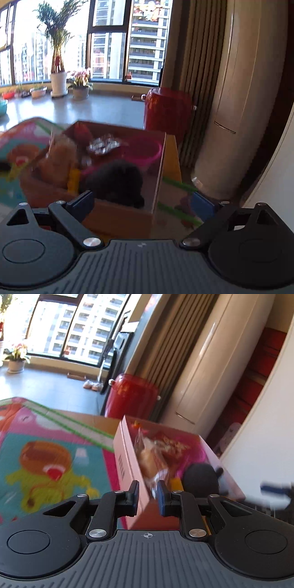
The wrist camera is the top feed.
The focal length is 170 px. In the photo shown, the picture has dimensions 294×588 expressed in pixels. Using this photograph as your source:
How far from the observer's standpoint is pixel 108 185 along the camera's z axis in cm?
20.2

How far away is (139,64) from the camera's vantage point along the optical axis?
2.596 metres

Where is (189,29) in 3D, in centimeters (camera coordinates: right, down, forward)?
(24.4, -66.9, 76.8)

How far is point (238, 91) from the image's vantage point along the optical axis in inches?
26.27

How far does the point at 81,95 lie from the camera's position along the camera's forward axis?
7.915 feet

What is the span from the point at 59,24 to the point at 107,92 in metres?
1.597

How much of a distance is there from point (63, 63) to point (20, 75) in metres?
1.365

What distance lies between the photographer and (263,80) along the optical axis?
1.925 ft

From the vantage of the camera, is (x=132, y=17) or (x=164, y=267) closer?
(x=164, y=267)

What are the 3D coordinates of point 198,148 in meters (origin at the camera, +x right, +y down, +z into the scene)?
(0.334, 0.008, 1.061)

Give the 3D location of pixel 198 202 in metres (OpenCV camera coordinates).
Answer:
(0.037, 0.040, 0.113)

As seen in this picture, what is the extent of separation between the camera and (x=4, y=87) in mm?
2659

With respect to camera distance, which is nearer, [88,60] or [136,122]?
[136,122]

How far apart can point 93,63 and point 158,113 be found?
240.2 cm

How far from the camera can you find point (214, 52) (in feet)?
2.605

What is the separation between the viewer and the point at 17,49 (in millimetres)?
2316

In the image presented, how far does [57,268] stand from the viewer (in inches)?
1.44

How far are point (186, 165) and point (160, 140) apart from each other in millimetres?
897

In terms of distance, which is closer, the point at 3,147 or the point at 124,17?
the point at 3,147

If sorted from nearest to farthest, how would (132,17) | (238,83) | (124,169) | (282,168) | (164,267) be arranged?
(164,267) < (124,169) < (282,168) < (238,83) < (132,17)

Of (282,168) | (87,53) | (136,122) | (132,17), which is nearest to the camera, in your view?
(282,168)

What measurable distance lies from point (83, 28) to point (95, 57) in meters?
0.620

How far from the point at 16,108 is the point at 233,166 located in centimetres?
291.2
